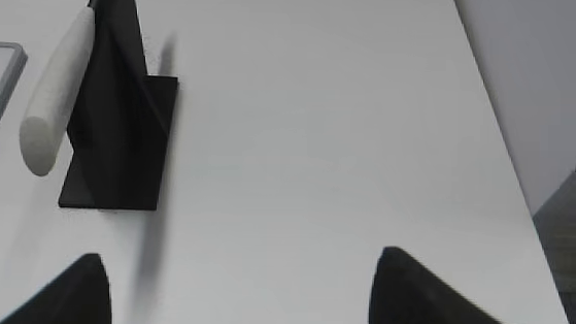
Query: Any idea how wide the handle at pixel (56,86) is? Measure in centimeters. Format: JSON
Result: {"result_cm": 2.2}
